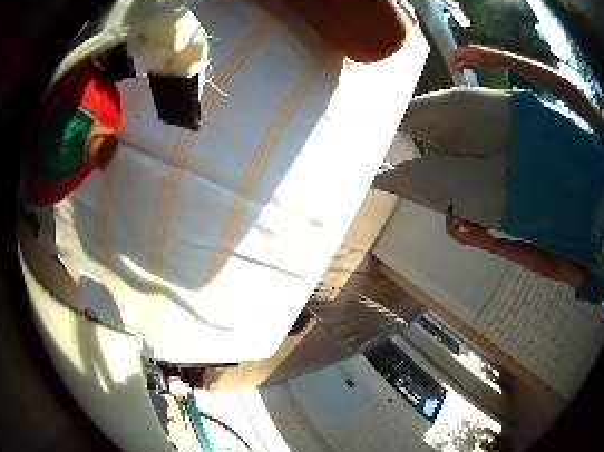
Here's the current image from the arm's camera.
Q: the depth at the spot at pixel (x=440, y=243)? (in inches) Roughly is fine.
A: 43
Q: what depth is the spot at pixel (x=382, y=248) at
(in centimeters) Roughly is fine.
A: 153
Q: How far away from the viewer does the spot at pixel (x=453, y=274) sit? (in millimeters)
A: 954
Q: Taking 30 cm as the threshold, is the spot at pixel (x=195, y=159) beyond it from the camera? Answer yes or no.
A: no
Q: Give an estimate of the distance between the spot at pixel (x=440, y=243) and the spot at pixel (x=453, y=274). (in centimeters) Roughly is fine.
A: 28
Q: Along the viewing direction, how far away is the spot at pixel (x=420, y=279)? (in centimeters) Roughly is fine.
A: 118
